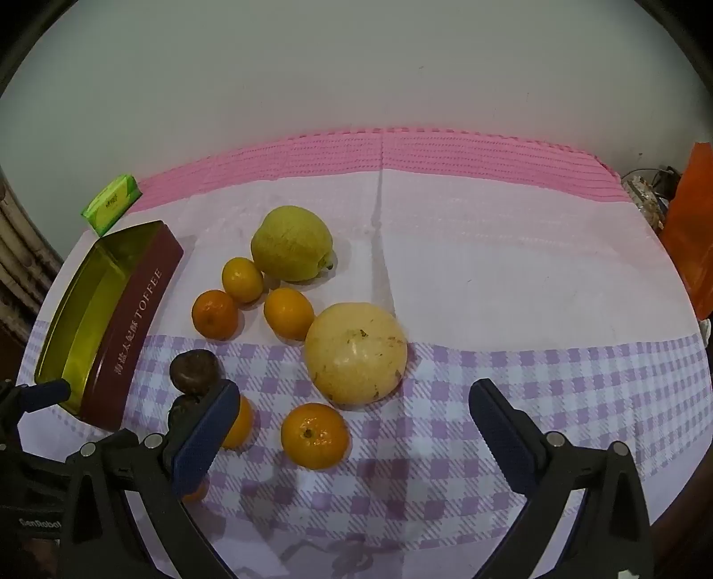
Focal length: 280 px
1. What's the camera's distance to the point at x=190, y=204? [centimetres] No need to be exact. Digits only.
33
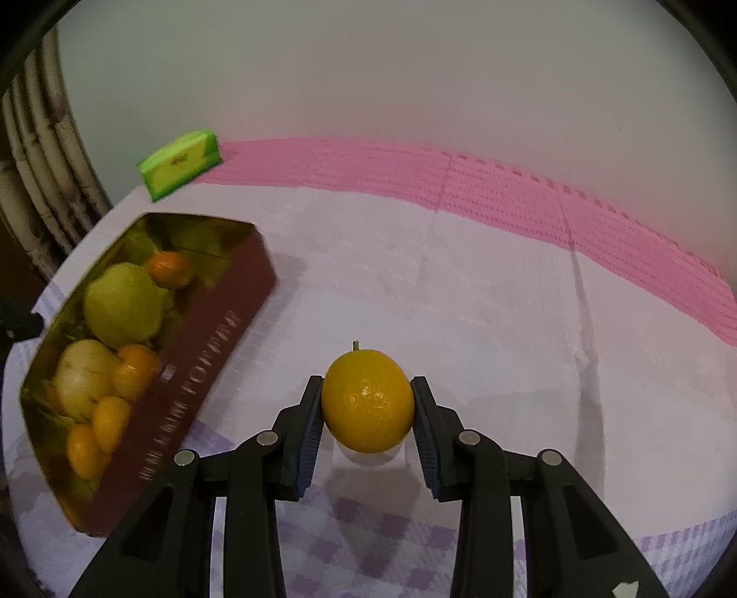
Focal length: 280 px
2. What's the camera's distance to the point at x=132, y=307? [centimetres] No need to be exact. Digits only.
15
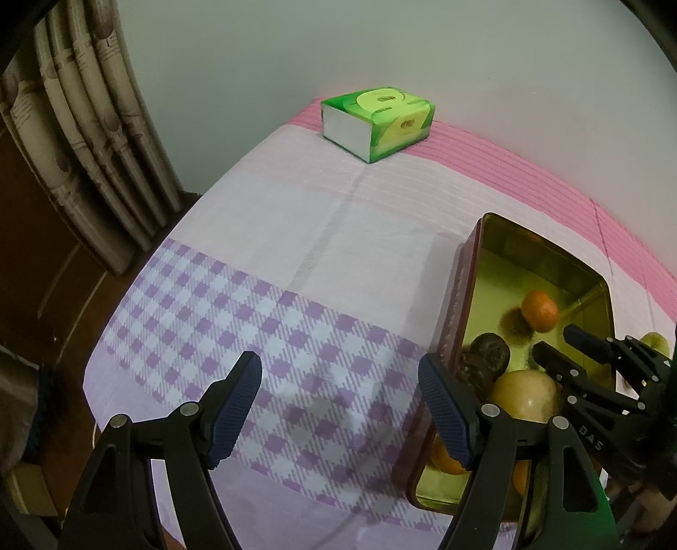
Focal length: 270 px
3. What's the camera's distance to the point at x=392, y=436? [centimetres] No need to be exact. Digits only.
16
